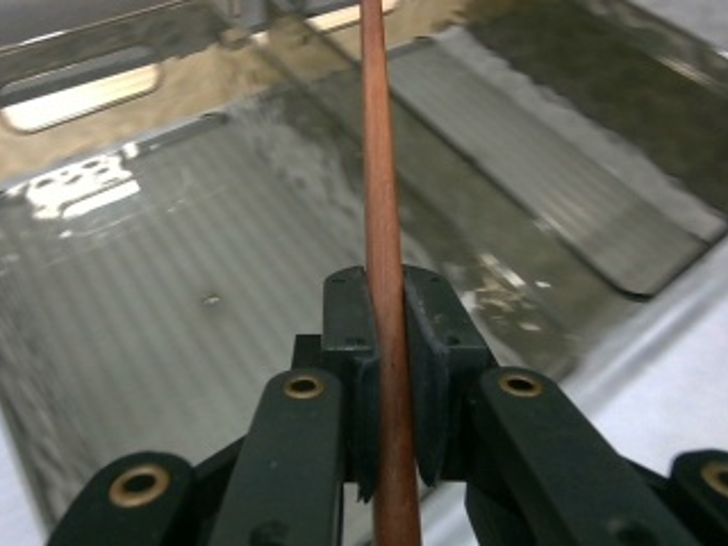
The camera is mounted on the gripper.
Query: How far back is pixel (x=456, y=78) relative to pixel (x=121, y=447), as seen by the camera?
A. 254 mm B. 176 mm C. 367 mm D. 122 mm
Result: B. 176 mm
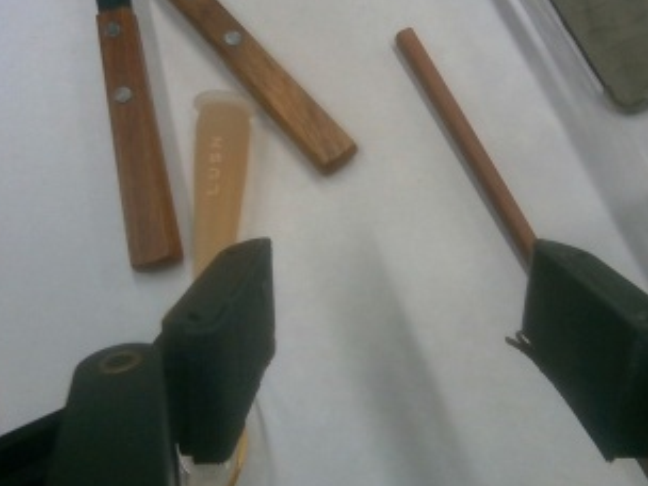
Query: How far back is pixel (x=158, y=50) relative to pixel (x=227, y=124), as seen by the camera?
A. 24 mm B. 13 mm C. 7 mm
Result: A. 24 mm
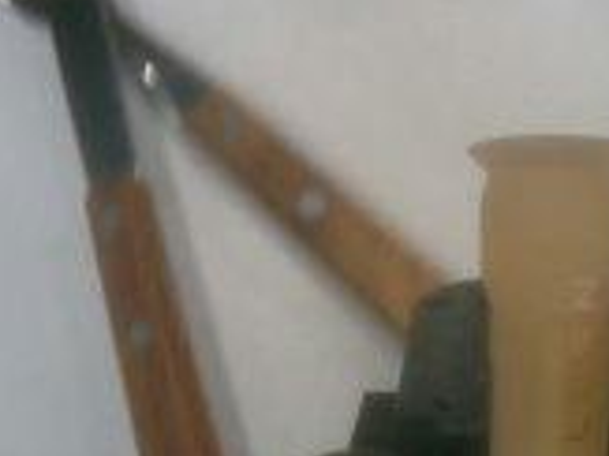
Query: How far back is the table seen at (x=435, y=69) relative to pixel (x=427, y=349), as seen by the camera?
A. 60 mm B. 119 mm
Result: B. 119 mm
